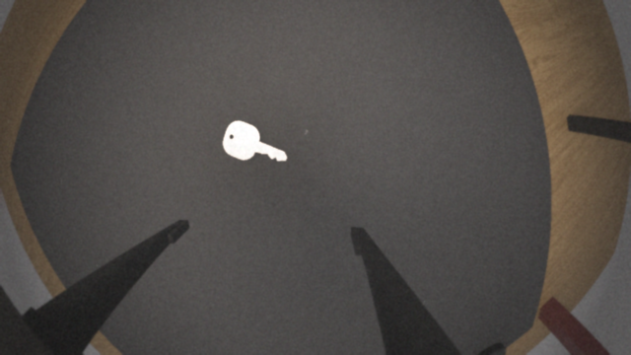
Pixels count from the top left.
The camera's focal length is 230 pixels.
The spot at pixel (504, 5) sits 0.77m from the camera.
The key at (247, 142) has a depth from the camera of 0.15m.
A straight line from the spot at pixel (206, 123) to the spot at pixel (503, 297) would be 0.40m long.
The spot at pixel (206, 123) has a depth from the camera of 0.15m.
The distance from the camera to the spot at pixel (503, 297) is 0.21m.
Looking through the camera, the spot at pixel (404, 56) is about 0.14m away.
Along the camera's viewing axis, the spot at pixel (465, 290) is 0.20m out.
